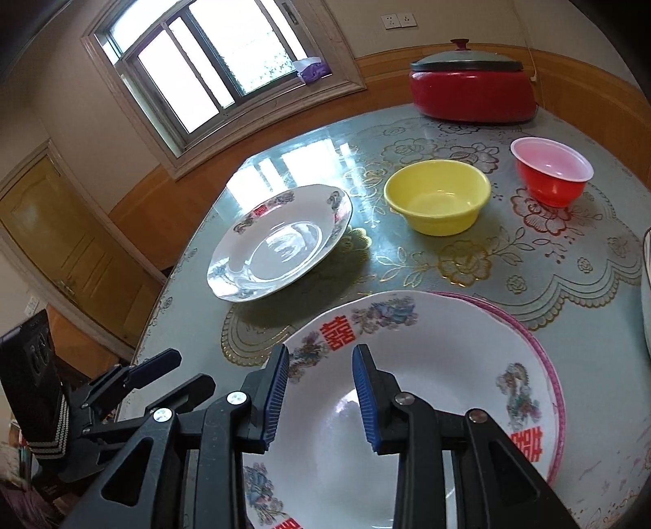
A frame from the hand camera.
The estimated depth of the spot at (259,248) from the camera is 341 mm.
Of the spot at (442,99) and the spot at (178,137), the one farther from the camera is the spot at (178,137).
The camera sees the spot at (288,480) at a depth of 128 mm.
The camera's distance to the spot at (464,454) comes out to 53 mm.
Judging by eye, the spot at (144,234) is 1909 mm from the camera.
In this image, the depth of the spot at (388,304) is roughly 164 mm.
